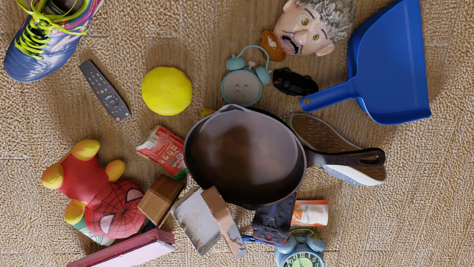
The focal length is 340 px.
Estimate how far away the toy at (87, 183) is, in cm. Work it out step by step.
Edges: (75, 145), (133, 234)
Actual size parallel to the image plane ≈ 21.2 cm
Size in the image = √((133 - 75)² + (234 - 145)²) = 106 px
Distance from the camera = focal length · actual size / size in the image = 340 · 21.2 / 106 = 68.0 cm
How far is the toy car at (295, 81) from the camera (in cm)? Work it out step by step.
Edges: (273, 73), (318, 91)
Actual size parallel to the image plane ≈ 9.0 cm
Size in the image = √((318 - 273)² + (91 - 73)²) = 48 px
Distance from the camera = focal length · actual size / size in the image = 340 · 9.0 / 48 = 63.8 cm
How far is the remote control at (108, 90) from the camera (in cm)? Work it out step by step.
Edges: (84, 62), (124, 119)
Actual size parallel to the image plane ≈ 13.1 cm
Size in the image = √((124 - 84)² + (119 - 62)²) = 70 px
Distance from the camera = focal length · actual size / size in the image = 340 · 13.1 / 70 = 63.6 cm
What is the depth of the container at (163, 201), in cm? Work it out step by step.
Edges: (172, 177), (148, 219)
Actual size parallel to the image plane ≈ 9.7 cm
Size in the image = √((172 - 148)² + (219 - 177)²) = 48 px
Distance from the camera = focal length · actual size / size in the image = 340 · 9.7 / 48 = 68.7 cm
